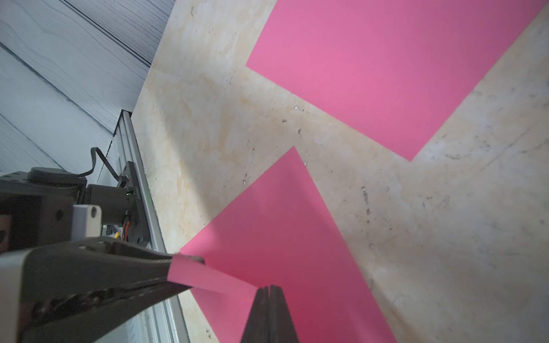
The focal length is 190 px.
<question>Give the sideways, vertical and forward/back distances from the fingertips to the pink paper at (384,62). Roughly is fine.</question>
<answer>Right: 7 cm, up: 10 cm, forward: 7 cm</answer>
